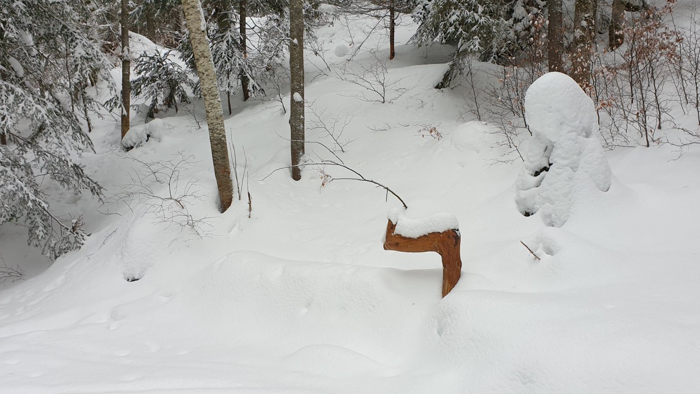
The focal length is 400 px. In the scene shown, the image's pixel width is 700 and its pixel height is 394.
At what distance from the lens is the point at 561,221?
4648mm

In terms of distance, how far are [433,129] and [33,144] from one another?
7.39 metres

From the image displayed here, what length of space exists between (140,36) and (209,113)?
1575 centimetres

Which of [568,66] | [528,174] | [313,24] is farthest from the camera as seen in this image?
[313,24]

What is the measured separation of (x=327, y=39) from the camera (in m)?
19.3

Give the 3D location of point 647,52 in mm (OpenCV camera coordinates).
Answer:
(4740, -2295, 6418)

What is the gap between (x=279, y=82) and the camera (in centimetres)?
1388

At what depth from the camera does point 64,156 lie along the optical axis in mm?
7328

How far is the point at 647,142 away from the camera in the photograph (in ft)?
19.1

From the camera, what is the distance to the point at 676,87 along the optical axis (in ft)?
21.9

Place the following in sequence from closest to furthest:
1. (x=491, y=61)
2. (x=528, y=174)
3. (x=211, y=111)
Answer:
(x=528, y=174) → (x=211, y=111) → (x=491, y=61)

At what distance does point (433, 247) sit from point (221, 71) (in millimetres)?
9853

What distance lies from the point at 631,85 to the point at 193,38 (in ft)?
22.7

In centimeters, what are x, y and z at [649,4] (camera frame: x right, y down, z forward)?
(750, -482, 1011)

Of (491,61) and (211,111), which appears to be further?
(491,61)

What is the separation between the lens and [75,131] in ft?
25.2

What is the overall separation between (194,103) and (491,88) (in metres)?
9.13

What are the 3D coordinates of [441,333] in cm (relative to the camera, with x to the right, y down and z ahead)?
(75, 111, 328)

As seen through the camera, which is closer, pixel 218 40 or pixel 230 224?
pixel 230 224

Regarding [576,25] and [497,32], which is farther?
[497,32]

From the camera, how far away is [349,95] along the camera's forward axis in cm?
1092

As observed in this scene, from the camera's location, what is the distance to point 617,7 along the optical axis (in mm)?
10609

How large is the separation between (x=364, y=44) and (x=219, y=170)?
12.8 metres
